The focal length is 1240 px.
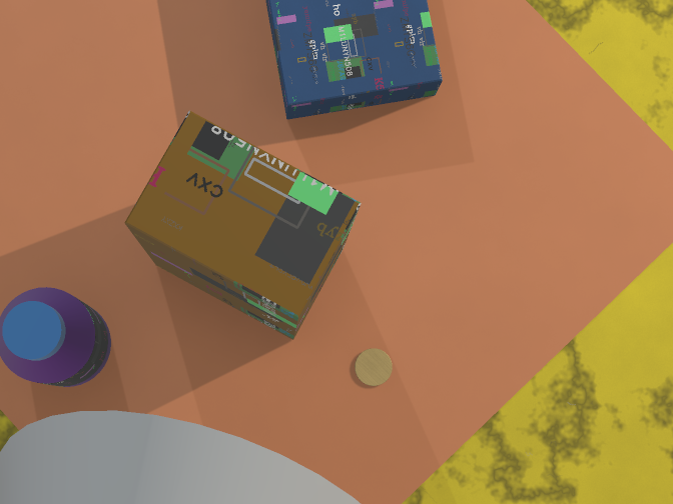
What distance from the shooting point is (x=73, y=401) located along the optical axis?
2.434 ft

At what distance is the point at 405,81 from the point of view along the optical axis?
742 millimetres

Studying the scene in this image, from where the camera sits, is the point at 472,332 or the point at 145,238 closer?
the point at 145,238

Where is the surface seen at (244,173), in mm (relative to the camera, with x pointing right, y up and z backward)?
(-44, 38, -600)

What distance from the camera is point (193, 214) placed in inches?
23.48

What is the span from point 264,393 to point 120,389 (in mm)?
86

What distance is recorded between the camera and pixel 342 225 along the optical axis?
59.9 cm

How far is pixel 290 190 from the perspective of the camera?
0.600 m

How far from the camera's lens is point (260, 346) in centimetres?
75.2

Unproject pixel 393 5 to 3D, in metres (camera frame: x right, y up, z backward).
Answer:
(0.034, 0.148, -0.748)

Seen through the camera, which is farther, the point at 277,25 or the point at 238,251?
the point at 277,25

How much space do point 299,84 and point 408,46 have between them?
0.069m

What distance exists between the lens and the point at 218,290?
0.688 meters

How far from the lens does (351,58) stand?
742 mm

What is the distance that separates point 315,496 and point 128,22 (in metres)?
0.514

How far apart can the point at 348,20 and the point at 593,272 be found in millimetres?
216

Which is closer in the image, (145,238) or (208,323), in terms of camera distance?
(145,238)

